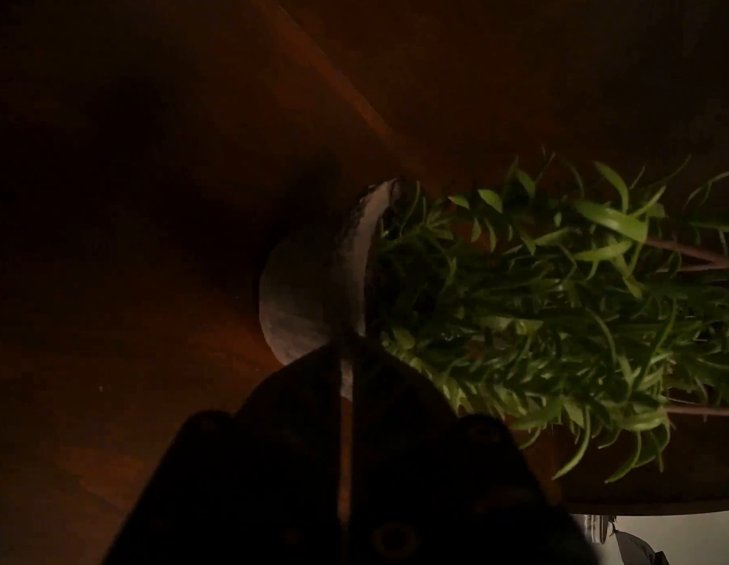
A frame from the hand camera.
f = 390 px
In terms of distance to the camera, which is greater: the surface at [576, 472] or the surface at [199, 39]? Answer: the surface at [576, 472]
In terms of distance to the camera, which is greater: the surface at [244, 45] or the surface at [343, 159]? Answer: the surface at [343, 159]
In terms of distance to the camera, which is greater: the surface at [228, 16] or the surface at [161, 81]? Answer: the surface at [228, 16]
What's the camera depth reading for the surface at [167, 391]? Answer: roughly 135mm
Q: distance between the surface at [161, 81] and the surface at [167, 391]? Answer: roughly 124mm
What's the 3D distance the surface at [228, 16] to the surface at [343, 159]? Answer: roughly 104mm
